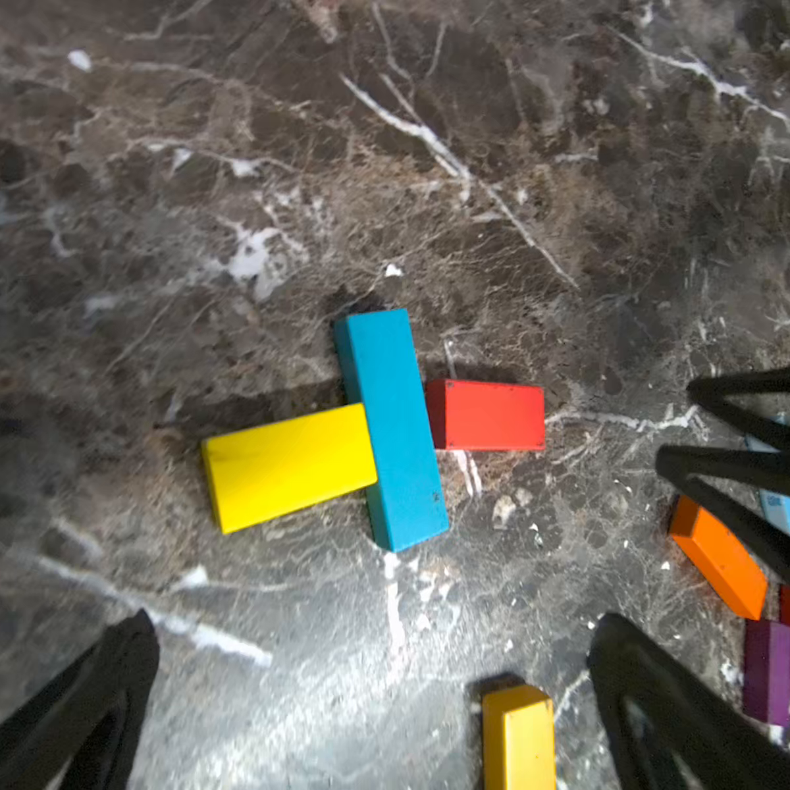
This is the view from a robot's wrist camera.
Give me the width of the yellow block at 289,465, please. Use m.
I'd put it at 0.030 m.
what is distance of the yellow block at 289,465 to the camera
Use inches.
Its depth is about 6.2 in.
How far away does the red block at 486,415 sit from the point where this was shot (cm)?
Approximately 20.2 cm.
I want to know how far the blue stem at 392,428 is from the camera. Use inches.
It's 7.0 in away.
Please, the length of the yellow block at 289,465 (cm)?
Maybe 6.1 cm.
